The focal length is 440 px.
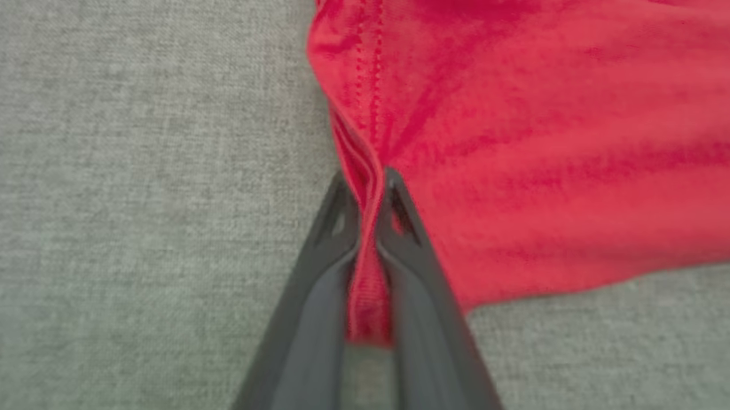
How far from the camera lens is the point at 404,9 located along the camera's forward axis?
4.43 inches

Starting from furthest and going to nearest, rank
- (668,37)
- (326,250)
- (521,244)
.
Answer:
(668,37) → (521,244) → (326,250)

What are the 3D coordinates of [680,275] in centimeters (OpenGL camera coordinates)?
(7.5, -1.7, -10.5)

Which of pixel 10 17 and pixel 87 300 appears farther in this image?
pixel 10 17

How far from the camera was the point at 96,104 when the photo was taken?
10.1cm

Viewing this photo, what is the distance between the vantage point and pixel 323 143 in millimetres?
104

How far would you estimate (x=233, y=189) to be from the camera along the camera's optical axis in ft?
0.321

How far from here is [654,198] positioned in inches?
4.34

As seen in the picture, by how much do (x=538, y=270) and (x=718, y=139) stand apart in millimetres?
66

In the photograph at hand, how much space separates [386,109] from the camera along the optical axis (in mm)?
106

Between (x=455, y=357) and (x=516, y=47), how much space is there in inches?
3.50

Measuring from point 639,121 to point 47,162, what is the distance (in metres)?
0.147

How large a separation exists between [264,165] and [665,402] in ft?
0.327

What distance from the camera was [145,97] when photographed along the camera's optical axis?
10.3 centimetres

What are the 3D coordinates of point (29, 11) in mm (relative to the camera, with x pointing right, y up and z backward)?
(-91, 53, -109)

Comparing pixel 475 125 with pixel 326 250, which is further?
pixel 475 125

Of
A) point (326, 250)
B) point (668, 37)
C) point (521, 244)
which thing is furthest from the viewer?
point (668, 37)

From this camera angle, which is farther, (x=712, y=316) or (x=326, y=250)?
(x=712, y=316)

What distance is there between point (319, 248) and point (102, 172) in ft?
0.181

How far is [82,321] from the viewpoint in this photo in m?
0.086

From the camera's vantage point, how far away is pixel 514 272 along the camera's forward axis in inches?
3.91

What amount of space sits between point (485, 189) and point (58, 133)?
10.2cm

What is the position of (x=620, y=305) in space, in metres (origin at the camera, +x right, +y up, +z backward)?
(0.057, -0.022, -0.100)
